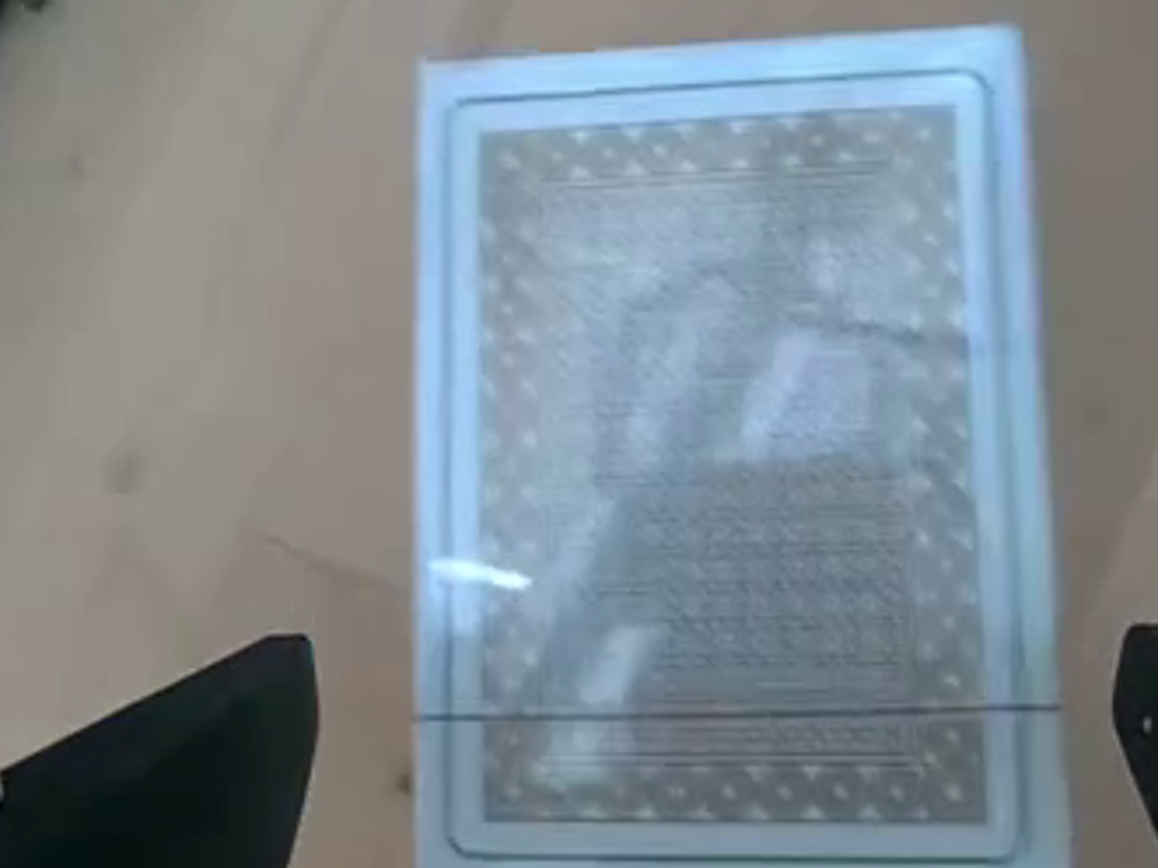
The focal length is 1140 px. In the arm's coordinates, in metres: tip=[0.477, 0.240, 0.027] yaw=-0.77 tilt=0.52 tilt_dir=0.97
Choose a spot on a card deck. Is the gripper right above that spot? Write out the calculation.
Card deck: at (725, 460)
Where the gripper would land: (708, 667)
Gap right in the image ≈ 0.002 m
Gap up in the image ≈ 0.020 m
Image right, in the arm's axes = (cos(yaw), sin(yaw)) = (cos(-0.77), sin(-0.77)) = (0.718, -0.696)
Image up, in the arm's axes = (-sin(yaw), cos(yaw)) = (0.696, 0.718)
Move = gap right × image right + gap up × image up = 0.002 × (0.718, -0.696) + 0.020 × (0.696, 0.718) = (0.015, 0.013) m
Target = tip + move = (0.477, 0.240) + (0.015, 0.013) = (0.492, 0.253) m
Length of the move = √(0.015² + 0.013²) = 0.01985 m
Lined up (within 0.02 m)? 0.01985 < 0.02, so yes
